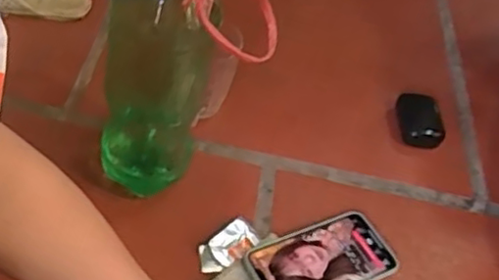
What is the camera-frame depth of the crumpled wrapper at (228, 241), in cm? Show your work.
Edges: (200, 269), (253, 228)
Actual size parallel to the image plane ≈ 7.2 cm
Apparent size = √((253 − 200)² + (269 − 228)²) = 67 px
Focal length ≈ 640 px
Depth = focal length × actual size / apparent size = 640 × 7.2 / 67 = 68.8 cm
